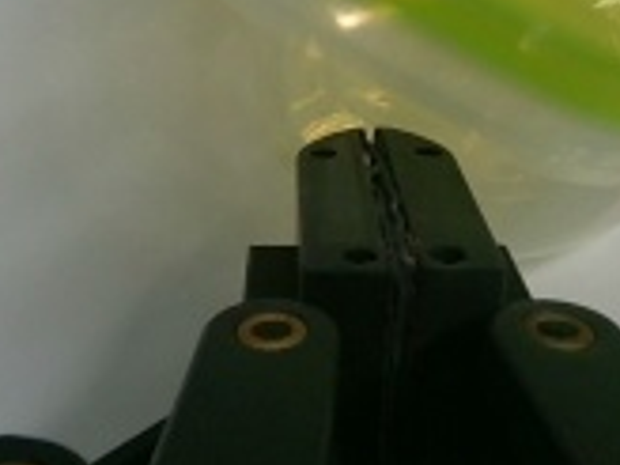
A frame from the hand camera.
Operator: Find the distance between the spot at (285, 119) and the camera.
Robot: roughly 0.134 m
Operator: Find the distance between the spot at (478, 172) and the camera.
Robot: roughly 0.135 m
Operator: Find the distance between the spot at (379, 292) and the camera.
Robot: roughly 0.080 m
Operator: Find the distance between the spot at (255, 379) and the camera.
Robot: roughly 0.068 m
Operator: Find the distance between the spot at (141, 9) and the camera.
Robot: roughly 0.149 m
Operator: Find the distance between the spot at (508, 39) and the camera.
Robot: roughly 0.132 m
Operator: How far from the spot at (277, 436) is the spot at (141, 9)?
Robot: roughly 0.108 m
